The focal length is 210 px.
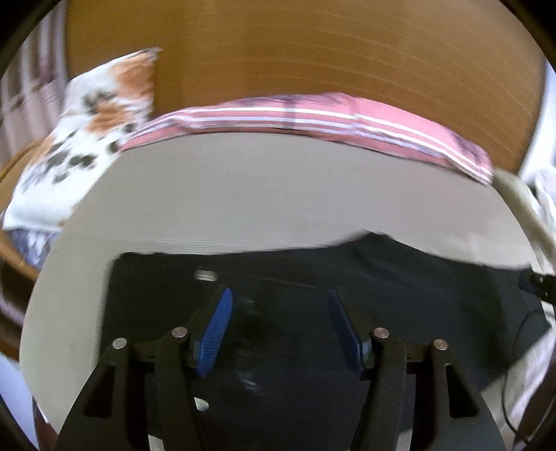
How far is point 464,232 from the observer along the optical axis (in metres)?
0.295

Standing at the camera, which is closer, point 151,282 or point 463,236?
point 151,282

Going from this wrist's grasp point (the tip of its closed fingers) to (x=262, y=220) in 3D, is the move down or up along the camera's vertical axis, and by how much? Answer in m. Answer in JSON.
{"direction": "up", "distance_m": 0.054}

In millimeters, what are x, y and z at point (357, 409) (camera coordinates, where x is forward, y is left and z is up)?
(129, -67, -149)

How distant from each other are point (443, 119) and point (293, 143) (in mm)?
550

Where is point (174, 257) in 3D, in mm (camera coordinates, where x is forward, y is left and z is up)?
(212, 112, -25)

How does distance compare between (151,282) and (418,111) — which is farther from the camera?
(418,111)

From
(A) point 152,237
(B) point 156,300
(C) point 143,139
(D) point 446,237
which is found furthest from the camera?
(C) point 143,139

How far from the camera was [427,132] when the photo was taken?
392 millimetres

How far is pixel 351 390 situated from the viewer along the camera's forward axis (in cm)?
14.1

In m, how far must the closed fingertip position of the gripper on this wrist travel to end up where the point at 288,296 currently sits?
0.071

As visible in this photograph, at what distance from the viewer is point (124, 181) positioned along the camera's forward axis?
32.1cm

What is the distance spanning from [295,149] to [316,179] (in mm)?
99

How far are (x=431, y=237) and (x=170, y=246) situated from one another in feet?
1.227

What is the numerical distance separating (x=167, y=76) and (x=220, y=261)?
608 mm

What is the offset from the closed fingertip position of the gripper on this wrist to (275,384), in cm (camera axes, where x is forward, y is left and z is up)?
(1.4, 0.3, -8.7)

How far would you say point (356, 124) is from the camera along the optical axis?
0.387m

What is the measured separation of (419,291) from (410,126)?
391 millimetres

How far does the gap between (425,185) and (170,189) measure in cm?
49.2

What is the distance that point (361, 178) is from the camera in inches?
14.07

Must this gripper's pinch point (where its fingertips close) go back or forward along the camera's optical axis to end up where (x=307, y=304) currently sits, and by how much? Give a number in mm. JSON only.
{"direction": "forward", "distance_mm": 62}

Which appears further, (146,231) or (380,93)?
(380,93)

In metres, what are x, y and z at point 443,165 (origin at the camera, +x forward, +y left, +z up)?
(0.429, -0.440, 0.187)

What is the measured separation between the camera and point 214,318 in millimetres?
87

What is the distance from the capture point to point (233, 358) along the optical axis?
156 mm

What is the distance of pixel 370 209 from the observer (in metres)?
0.305

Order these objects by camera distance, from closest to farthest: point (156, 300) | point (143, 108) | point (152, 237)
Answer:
point (156, 300), point (152, 237), point (143, 108)
